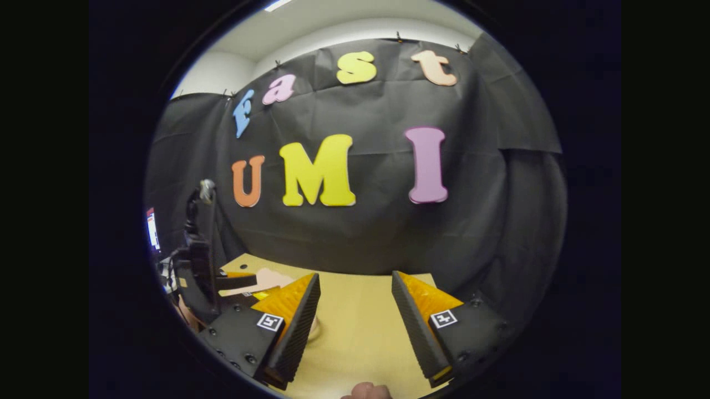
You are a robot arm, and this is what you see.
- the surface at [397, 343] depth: 42 cm
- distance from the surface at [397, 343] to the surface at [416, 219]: 56 cm
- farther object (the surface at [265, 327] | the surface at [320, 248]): the surface at [320, 248]
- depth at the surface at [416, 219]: 74 cm
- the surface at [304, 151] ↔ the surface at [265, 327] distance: 86 cm
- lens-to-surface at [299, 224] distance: 89 cm
